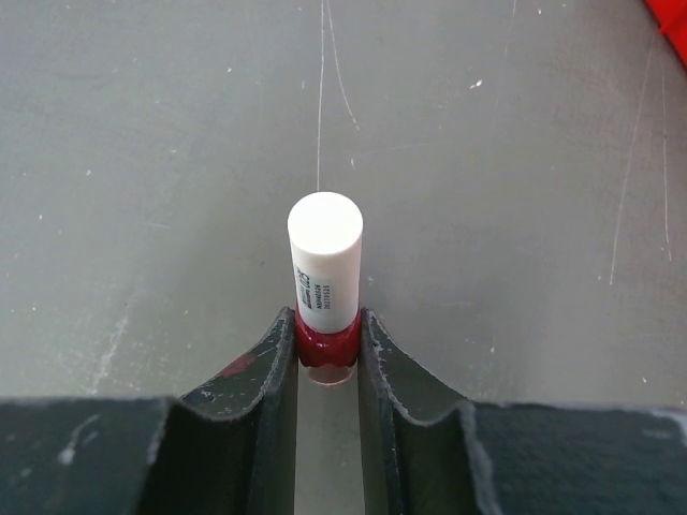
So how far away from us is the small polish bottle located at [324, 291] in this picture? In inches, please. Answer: 4 in.
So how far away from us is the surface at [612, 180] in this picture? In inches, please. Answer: 7 in.
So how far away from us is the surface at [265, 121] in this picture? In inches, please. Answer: 8 in.
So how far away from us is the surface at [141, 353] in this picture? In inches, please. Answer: 7 in.
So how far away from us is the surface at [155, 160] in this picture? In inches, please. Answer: 8 in.
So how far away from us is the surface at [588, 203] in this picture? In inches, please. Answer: 7 in.
